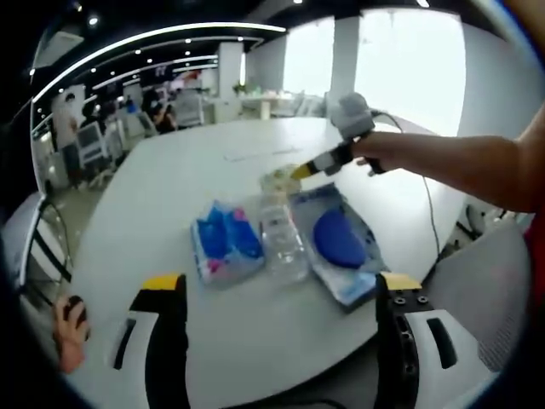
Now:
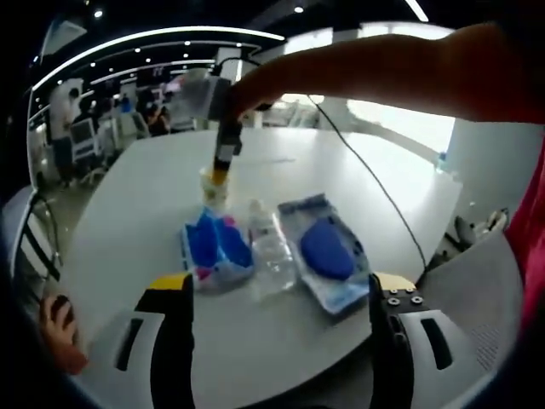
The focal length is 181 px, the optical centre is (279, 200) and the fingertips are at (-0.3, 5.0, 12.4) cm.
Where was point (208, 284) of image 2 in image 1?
[218, 276]
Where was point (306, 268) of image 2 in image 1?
[318, 258]
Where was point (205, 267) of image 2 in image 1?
[216, 259]
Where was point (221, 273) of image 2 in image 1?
[232, 266]
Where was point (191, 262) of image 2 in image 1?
[202, 255]
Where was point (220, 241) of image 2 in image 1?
[230, 234]
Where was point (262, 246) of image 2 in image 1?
[273, 237]
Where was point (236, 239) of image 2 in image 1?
[246, 231]
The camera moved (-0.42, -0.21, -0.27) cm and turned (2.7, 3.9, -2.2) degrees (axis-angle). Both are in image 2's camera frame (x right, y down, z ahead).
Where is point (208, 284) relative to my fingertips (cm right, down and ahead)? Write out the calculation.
Same point in image 1: (218, 276)
Lens distortion: too large to triangulate
Depth by eye: about 21.8 cm
Right of the camera: about -10.0 cm
Down from the camera: about 11.6 cm
Offset = (right, down, depth) - fingertips = (-10.0, 11.6, 21.8) - (-0.3, 5.0, 12.4) = (-9.7, 6.6, 9.4) cm
Between the fingers? no
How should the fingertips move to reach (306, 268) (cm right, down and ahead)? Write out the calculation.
Same point in image 1: (318, 258)
Lens distortion: small
Without the rotation = (318, 258) rotated by (-2.7, -3.9, 2.2) degrees = (303, 268)
Disparity in x = 303 - 306 = -3 px, too small to triangulate
Depth by eye: about 25.2 cm
Right of the camera: about 4.0 cm
Down from the camera: about 10.1 cm
Offset = (right, down, depth) - fingertips = (4.0, 10.1, 25.2) - (-0.3, 5.0, 12.4) = (4.3, 5.1, 12.8) cm
Between the fingers? no
